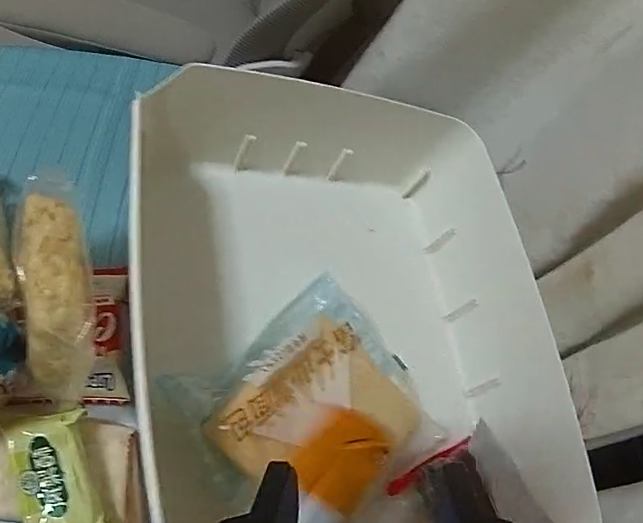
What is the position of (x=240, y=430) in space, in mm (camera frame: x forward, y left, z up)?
(248, 42, -85)

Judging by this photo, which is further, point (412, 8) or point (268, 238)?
point (412, 8)

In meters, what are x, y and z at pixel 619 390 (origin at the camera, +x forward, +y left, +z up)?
(0.276, -0.188, -0.076)

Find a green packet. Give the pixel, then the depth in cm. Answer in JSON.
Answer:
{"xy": [56, 476], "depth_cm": 20.0}

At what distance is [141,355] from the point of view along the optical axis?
7.56 inches

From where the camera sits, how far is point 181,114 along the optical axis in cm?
31.4

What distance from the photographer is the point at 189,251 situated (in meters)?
0.321

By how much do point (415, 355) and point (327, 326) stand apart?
3.51 inches

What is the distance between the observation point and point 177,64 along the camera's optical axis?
1.344 ft

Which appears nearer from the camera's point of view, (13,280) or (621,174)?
(13,280)

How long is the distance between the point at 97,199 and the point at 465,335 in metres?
0.277

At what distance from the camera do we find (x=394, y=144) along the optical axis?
38.0 cm

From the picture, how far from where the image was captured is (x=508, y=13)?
37.8cm

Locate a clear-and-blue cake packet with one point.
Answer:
(312, 401)

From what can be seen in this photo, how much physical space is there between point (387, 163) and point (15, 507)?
13.61 inches

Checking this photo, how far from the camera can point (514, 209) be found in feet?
1.334

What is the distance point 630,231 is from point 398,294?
17.3 centimetres

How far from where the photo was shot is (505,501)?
30.9cm

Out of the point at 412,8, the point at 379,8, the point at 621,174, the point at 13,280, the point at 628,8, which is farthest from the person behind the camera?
the point at 379,8

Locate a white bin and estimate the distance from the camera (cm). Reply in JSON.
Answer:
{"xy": [312, 220], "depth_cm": 37.7}
